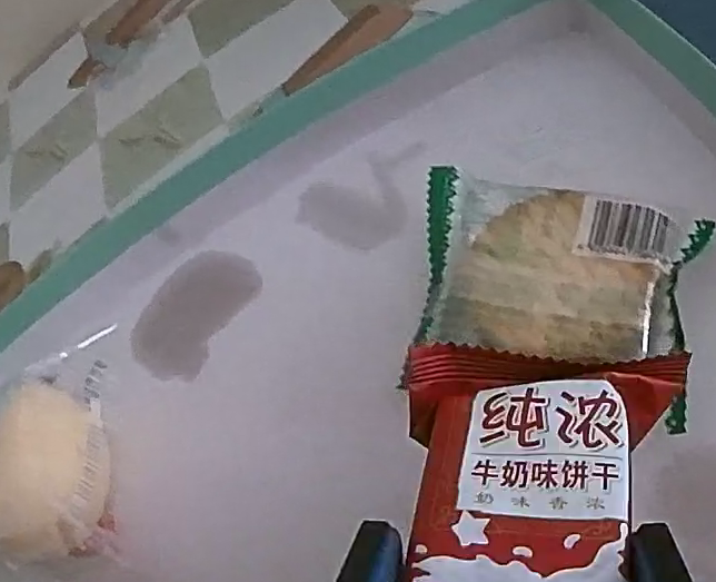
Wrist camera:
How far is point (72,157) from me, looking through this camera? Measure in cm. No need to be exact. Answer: 34 centimeters.
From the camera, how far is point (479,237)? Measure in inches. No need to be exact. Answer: 7 inches.
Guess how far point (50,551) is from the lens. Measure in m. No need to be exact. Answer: 0.18 meters.
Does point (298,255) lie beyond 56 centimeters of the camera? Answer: No.
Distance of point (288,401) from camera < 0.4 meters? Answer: Yes.
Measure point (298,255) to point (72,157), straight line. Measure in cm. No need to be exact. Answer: 18 centimeters.
